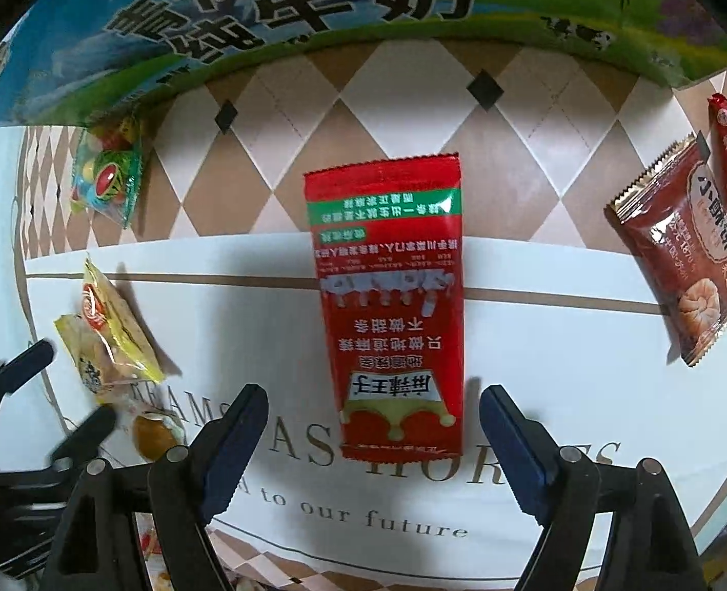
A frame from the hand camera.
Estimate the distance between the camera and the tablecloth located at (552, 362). 5.0 inches
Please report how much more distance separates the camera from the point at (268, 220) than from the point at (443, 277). 1.1 inches
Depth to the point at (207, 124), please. 5.6 inches
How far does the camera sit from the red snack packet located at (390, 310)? 4.9 inches
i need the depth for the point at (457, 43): 4.1 inches
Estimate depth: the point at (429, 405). 5.2 inches
